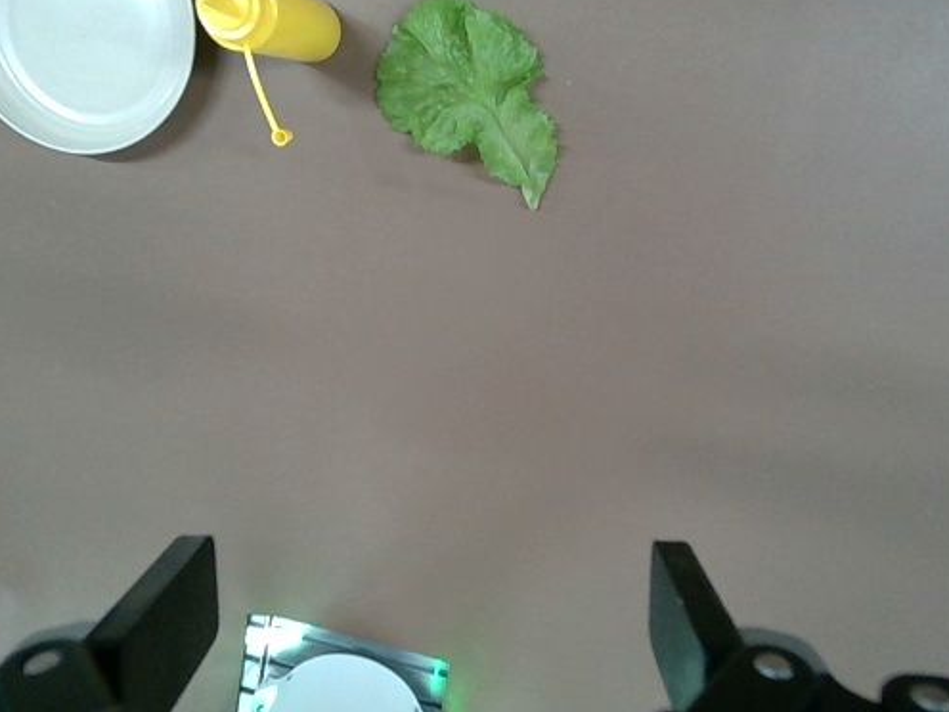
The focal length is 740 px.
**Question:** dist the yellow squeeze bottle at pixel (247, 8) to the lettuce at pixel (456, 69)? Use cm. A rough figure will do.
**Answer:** Approximately 17 centimeters.

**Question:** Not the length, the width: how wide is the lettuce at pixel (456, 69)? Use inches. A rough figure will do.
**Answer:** 6 inches wide.

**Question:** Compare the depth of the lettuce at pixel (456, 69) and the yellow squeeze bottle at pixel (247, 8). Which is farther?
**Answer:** I think the lettuce.

